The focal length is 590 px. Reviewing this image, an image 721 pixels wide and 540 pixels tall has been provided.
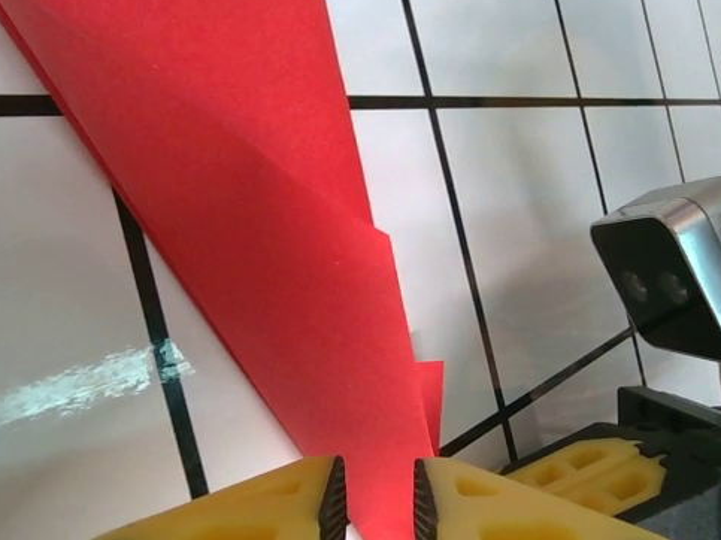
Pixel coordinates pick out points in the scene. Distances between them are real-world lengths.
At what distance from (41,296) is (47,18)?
0.05 m

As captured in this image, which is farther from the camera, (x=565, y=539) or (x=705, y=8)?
(x=705, y=8)

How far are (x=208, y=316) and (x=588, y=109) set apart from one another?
20.0cm

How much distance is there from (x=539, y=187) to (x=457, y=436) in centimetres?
9.9

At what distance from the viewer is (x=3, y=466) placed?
0.10 metres

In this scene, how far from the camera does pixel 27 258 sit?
103 millimetres

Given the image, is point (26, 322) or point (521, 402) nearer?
point (26, 322)

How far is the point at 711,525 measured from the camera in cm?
12.3

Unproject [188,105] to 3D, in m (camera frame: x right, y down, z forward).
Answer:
(-0.033, -0.032, 0.114)

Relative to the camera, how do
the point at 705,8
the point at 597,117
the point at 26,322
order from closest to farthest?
the point at 26,322
the point at 597,117
the point at 705,8

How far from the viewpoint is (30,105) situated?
0.352ft

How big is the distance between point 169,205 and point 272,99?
0.127 feet

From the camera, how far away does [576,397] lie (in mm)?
215

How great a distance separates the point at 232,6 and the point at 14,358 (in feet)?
0.29

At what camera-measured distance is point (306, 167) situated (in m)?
0.14

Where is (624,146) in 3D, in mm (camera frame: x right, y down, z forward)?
(123, -57, 272)

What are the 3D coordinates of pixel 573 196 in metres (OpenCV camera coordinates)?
(0.085, -0.029, 0.233)

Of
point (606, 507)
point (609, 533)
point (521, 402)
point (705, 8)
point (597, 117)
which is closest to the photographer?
point (609, 533)

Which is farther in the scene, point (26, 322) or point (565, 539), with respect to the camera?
point (26, 322)

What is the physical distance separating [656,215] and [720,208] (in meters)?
0.01

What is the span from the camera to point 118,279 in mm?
113

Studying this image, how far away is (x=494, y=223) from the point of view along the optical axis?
0.641 ft

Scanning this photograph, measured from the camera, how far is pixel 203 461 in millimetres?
119
